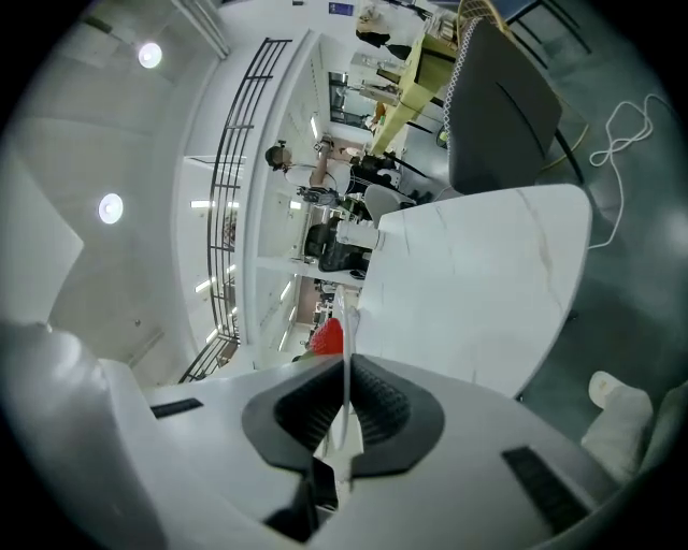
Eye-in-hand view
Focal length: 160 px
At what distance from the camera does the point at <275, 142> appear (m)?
Approximately 2.376 metres
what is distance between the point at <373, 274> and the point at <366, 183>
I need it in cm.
Approximately 119.7 centimetres
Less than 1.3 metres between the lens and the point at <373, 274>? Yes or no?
Yes
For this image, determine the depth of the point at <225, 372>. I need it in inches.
Approximately 63.9 inches
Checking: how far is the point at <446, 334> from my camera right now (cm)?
Approximately 22.3 centimetres
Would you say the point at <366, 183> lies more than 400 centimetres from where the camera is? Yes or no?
No
